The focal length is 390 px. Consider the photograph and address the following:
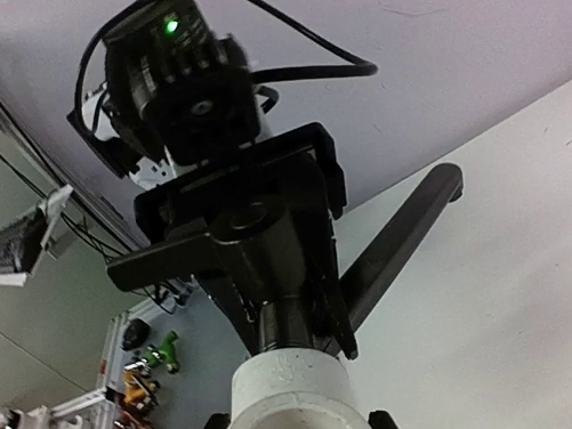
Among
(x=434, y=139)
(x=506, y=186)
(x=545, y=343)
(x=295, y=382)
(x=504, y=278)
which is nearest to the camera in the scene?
(x=295, y=382)

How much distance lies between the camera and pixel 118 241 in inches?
29.76

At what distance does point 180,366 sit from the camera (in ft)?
2.284

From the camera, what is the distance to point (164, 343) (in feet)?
2.425

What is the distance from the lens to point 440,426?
1.263ft

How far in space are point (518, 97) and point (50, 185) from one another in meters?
0.969

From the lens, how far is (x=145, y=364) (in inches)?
28.54

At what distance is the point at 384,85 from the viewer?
2.185 feet

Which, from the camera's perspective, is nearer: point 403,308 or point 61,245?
point 403,308

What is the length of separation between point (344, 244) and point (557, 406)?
462mm

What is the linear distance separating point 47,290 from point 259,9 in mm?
1146

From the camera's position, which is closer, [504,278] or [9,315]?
[504,278]

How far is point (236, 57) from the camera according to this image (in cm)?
10.9

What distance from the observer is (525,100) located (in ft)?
2.300

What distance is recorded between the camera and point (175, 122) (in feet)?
0.393

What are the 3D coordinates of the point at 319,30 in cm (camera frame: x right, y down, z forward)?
(5.3, -30.6, 60.3)

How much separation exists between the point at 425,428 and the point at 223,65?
1.468 ft

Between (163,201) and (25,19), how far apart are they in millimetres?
602

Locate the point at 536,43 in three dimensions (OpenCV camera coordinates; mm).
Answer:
(502, -354, 637)

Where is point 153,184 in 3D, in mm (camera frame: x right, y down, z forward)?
(-176, -41, 504)

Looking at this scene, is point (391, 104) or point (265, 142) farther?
point (391, 104)

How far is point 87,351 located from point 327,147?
1.542 meters

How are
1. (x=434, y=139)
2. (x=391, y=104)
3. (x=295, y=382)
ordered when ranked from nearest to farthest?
(x=295, y=382) → (x=391, y=104) → (x=434, y=139)
